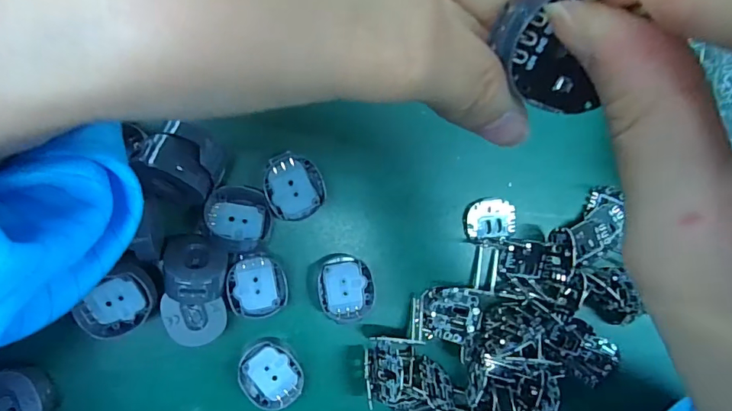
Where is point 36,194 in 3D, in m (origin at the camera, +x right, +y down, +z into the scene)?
(-0.068, -0.002, 0.089)

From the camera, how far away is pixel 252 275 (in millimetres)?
194

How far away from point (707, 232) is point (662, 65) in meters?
0.03

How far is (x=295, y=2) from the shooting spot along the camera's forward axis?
64 millimetres

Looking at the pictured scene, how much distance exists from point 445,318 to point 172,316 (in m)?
0.12

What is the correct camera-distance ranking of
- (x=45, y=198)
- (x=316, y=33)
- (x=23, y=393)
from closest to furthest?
(x=316, y=33), (x=45, y=198), (x=23, y=393)

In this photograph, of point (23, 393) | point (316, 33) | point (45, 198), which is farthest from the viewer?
point (23, 393)

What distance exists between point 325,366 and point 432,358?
0.05m

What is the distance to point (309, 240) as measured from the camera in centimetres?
21.2

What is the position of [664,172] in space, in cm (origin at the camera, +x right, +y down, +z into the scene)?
(5.4, -0.6, 9.3)

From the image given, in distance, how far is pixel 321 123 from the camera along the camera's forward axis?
0.700 feet

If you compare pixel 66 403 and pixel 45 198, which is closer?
pixel 45 198

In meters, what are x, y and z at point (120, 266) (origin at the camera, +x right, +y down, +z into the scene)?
(-0.093, 0.023, 0.167)

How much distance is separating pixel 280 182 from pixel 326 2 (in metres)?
0.14

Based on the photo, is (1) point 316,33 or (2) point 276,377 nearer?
(1) point 316,33

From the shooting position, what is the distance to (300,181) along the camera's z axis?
0.20 m

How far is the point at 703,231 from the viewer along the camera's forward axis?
9.0 centimetres

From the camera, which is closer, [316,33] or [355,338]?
[316,33]

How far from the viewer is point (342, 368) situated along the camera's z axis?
0.688 feet

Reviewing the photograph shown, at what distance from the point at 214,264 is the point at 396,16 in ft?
0.44

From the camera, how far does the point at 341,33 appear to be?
70mm

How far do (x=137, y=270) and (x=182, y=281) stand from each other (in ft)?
0.06

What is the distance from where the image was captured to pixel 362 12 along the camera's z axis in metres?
0.07
